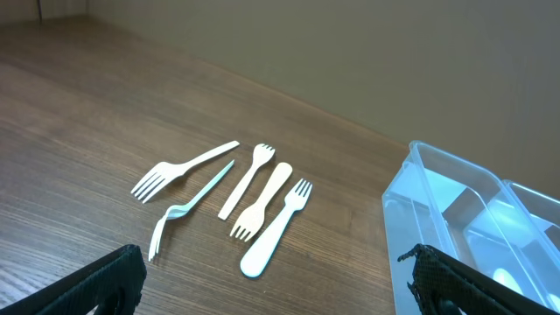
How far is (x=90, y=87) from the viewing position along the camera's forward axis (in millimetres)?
412

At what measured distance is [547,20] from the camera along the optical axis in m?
0.454

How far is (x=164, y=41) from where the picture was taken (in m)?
0.628

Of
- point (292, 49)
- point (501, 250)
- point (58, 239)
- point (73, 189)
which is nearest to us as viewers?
point (58, 239)

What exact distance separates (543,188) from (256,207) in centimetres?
65.7

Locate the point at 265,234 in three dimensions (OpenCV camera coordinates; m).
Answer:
(-0.016, 0.081, 0.305)

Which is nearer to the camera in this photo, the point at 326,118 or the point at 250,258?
the point at 250,258

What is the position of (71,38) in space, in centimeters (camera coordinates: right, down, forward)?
(-37.9, -21.8, 50.8)

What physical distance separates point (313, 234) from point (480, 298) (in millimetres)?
273

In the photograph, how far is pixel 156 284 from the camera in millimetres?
232

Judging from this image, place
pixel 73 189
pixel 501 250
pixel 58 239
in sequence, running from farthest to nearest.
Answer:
1. pixel 501 250
2. pixel 73 189
3. pixel 58 239

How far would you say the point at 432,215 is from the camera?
26.6 cm

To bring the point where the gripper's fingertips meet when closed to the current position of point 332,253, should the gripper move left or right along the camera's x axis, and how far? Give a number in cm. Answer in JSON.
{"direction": "right", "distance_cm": 6.0}

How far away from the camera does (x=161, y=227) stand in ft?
0.872

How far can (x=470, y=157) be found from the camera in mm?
607

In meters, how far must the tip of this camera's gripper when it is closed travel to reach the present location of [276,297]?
0.187

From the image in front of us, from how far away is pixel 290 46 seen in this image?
0.571 metres

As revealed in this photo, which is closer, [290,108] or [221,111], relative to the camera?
[221,111]

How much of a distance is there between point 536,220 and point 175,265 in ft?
1.606

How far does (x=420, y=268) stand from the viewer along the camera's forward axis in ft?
0.302

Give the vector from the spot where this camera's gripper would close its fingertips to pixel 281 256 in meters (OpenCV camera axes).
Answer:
(0.002, 0.068, 0.198)

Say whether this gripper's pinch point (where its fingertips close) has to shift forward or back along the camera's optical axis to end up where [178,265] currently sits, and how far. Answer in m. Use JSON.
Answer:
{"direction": "forward", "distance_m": 0.155}

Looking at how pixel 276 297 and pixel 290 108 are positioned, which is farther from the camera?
pixel 290 108

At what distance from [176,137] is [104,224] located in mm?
158

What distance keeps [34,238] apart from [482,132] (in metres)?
0.712

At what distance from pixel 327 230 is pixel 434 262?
26.7 centimetres

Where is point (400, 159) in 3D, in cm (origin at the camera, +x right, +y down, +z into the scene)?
(23.7, 0.3, 56.1)
